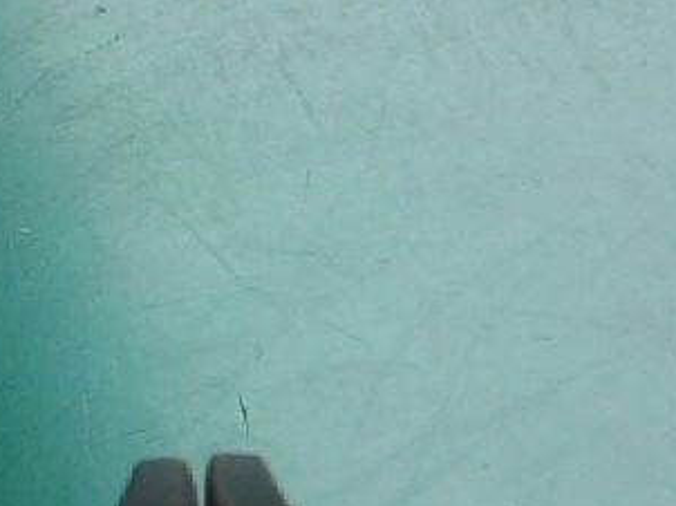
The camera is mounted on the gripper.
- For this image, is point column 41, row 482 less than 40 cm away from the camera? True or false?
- True.
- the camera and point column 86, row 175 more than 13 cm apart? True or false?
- True.
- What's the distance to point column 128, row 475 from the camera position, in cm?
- Roughly 25.8 cm.
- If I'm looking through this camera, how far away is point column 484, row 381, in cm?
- Looks like 27.2 cm.
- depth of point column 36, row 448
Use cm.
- It's 26.1 cm away.
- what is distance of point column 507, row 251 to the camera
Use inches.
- I'd say 11.4 in.
